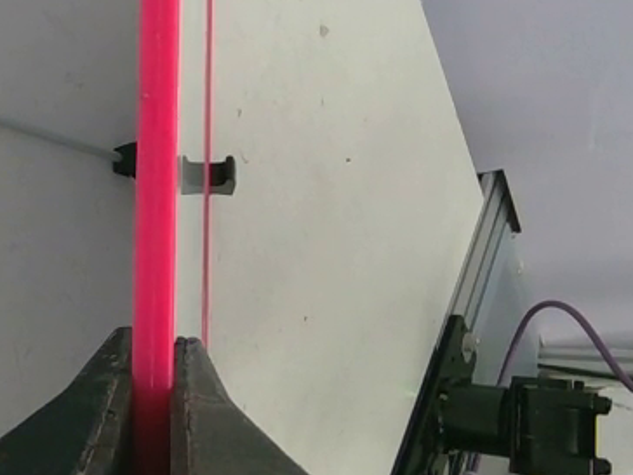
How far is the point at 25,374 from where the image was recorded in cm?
31.1

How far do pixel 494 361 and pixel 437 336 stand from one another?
0.532 ft

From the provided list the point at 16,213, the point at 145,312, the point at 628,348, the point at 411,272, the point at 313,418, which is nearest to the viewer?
the point at 145,312

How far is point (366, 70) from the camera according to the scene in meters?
0.620

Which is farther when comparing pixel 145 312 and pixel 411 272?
pixel 411 272

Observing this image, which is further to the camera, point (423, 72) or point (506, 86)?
point (506, 86)

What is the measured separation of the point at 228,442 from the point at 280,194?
416mm

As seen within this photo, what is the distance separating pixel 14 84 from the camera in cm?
31.3

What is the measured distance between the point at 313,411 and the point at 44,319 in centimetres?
25.2

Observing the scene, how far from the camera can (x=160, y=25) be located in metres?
0.115

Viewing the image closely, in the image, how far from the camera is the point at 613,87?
784 millimetres

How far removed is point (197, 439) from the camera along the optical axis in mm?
89

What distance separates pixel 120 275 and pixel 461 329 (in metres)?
0.468

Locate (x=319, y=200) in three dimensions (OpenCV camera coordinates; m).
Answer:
(0.000, -0.026, 0.545)

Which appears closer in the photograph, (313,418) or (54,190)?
(54,190)

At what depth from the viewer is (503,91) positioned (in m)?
0.823

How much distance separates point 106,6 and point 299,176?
19.6 cm

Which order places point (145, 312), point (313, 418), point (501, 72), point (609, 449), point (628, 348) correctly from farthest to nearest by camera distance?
point (628, 348) > point (501, 72) > point (609, 449) > point (313, 418) > point (145, 312)

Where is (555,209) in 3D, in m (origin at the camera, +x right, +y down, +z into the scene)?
(0.263, -0.030, 0.908)

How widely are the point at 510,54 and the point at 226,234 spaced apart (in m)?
0.455

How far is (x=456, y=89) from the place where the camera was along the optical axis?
2.739ft

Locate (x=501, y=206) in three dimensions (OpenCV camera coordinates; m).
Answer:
(0.204, -0.034, 0.902)

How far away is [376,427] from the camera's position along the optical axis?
616 millimetres
